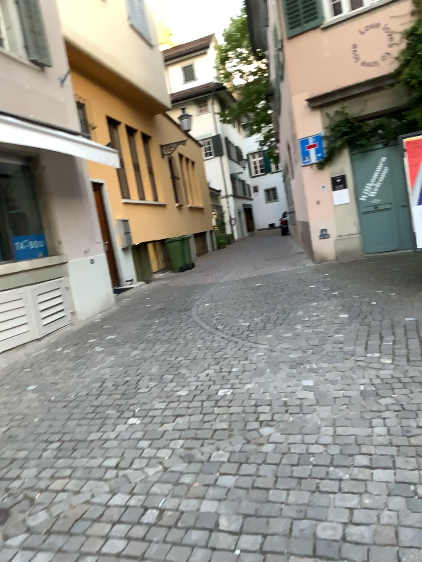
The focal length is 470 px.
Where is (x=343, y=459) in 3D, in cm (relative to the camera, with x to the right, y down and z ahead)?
(71, 99, 250)

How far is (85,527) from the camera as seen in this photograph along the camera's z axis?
2.20m

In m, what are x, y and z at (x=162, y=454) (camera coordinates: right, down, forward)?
(-0.28, 1.08, 2.80)

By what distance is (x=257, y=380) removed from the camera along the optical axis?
3.81 meters

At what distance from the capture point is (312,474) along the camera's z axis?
7.86 ft

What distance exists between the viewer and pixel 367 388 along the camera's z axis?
3338 mm

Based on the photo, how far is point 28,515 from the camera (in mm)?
2377

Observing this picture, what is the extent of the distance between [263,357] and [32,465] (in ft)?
7.31

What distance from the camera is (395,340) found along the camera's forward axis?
428 centimetres

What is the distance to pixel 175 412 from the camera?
3.36 metres

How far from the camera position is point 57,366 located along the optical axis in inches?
190

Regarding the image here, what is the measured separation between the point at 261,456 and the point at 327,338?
2.25 m

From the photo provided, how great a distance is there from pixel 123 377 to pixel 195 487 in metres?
2.00

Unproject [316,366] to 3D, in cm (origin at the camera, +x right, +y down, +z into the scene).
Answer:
(90, 78, 394)

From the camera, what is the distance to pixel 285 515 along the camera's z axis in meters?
2.10

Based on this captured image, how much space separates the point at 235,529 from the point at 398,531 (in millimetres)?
680
